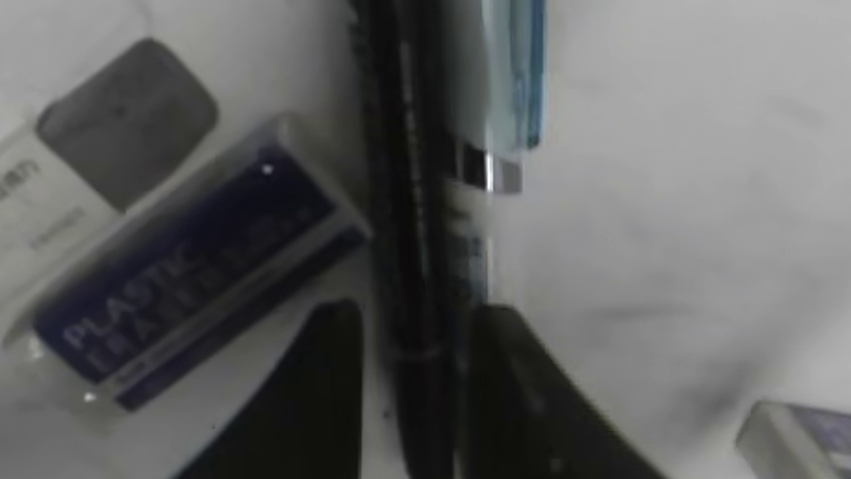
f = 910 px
> Suppose the blue eraser gets bumped rightward in the photo. Does that move it toward the centre?
yes
> If the robot was trying to centre the blue eraser, did its aim overshoot to the right?
yes
